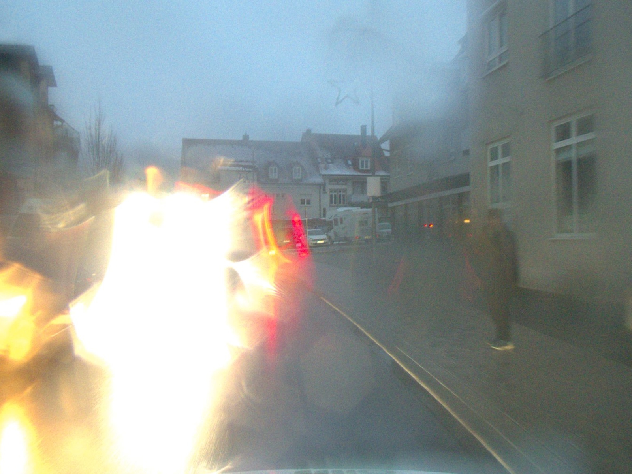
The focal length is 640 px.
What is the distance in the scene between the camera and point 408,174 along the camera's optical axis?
3784 centimetres

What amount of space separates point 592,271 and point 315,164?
6598cm

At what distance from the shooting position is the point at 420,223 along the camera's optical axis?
117 feet

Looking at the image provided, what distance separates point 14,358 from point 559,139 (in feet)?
38.2

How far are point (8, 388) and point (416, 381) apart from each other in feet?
14.2

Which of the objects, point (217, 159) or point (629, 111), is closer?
point (629, 111)

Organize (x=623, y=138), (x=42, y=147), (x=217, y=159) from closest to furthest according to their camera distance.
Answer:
(x=623, y=138) → (x=42, y=147) → (x=217, y=159)

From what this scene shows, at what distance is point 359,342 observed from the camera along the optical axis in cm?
923

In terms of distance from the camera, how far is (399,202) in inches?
1546

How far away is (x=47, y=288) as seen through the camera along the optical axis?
8.06 meters

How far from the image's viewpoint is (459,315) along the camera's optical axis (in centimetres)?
1127

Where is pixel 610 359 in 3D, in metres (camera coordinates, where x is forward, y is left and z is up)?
(7.23, -3.32, -1.32)

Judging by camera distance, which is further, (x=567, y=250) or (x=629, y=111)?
(x=567, y=250)

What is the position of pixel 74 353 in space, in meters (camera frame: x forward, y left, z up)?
(8.21, 3.12, -1.44)

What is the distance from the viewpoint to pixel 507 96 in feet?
52.7

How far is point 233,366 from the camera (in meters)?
7.46

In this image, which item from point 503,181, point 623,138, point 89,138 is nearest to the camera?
point 623,138

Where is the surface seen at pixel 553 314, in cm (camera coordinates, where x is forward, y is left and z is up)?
(1091, -406, -126)

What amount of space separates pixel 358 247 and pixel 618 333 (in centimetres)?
3658

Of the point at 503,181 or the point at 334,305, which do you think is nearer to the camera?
the point at 334,305

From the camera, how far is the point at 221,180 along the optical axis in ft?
237

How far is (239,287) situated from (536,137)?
926cm

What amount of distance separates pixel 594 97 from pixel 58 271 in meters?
10.3
